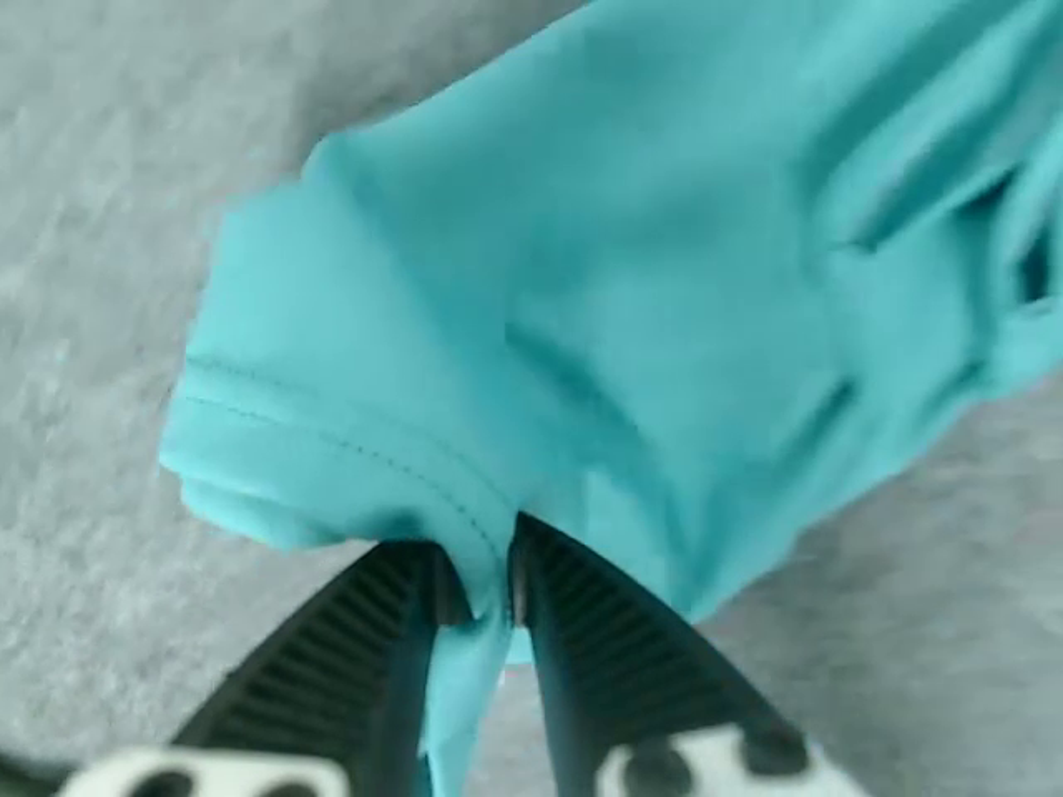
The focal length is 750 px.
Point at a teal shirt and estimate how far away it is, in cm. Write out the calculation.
Location: (666, 283)
Endpoints: (490, 66), (816, 519)
Apparent size = sqrt((816 - 490)^2 + (519 - 66)^2) = 558 px
Actual size: about 13.4 cm
Depth = focal length * actual size / apparent size = 750 * 13.4 / 558 = 18.0 cm
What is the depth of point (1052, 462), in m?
0.194
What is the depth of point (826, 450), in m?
0.179
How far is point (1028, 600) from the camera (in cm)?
20.3
